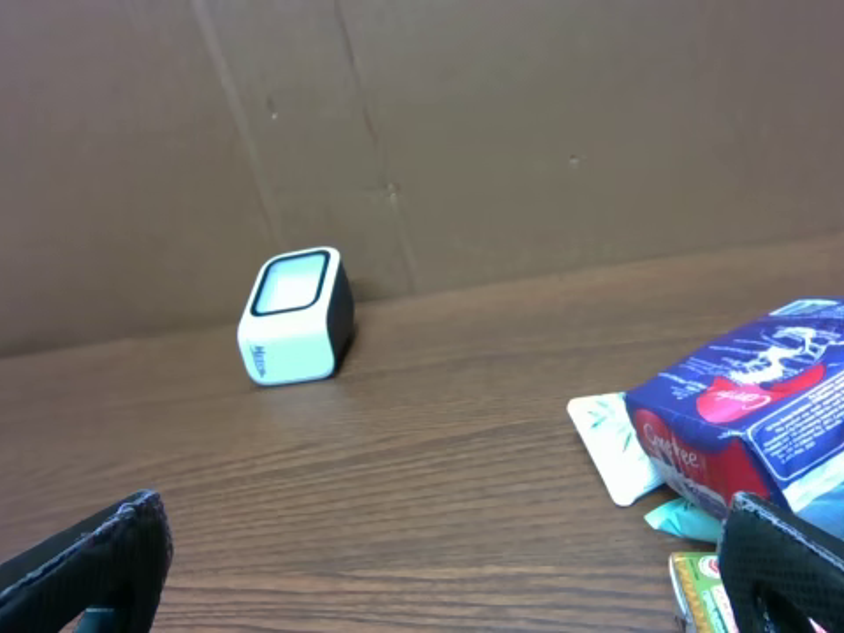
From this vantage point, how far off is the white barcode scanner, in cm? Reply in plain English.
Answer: The z-distance from the camera to the white barcode scanner is 52 centimetres.
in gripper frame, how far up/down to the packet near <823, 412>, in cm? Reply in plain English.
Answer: The gripper's vertical error to the packet near <823, 412>, expressed in its own frame, is 4 centimetres down.
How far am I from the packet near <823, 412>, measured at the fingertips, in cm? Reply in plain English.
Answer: Right now, the packet near <823, 412> is 17 centimetres from the gripper tips.
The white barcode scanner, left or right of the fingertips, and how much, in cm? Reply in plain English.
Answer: The lateral offset of the white barcode scanner from the gripper fingertips is 13 centimetres to the left.
